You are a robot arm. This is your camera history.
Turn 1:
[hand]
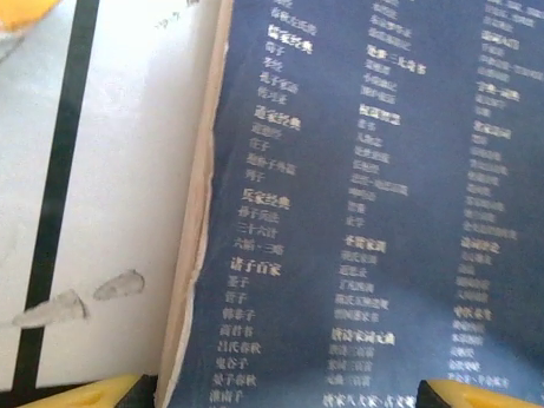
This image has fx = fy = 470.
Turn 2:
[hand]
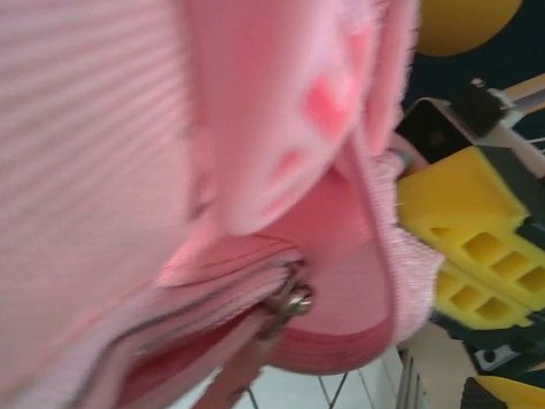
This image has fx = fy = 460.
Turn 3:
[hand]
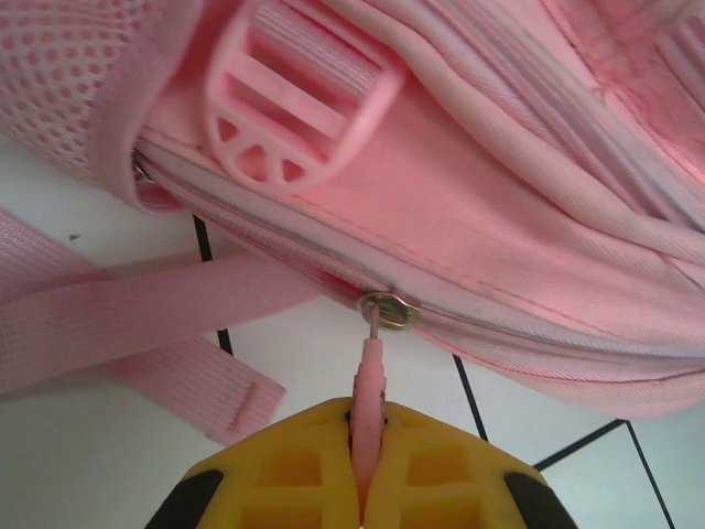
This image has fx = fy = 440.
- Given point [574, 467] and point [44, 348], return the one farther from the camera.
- Point [574, 467]
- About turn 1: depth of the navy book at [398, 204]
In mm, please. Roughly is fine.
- Around 110 millimetres
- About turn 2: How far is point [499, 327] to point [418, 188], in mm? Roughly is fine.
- Around 61 millimetres
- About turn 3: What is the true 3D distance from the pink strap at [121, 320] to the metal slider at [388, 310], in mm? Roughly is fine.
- Around 94 millimetres
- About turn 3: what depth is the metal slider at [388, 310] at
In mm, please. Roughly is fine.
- Around 95 millimetres
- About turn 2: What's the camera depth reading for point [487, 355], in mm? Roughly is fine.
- Around 189 millimetres
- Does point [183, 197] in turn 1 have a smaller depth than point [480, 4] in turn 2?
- Yes
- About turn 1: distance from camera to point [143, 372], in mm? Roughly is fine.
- Around 95 millimetres
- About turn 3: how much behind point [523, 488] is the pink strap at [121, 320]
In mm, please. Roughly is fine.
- Around 80 millimetres
